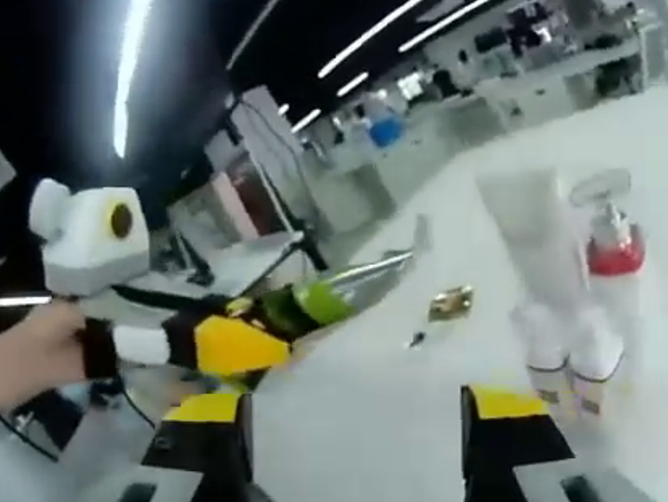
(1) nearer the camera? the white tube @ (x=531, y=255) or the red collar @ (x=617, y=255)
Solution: red collar
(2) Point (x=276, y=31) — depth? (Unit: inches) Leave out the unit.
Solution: 145.7
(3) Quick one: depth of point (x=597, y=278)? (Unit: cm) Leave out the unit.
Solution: 15.7
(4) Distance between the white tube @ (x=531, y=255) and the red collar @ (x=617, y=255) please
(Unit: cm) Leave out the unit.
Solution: 6.1
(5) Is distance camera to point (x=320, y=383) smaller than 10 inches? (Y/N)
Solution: N
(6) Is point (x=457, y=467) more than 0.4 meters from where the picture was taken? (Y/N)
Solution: N
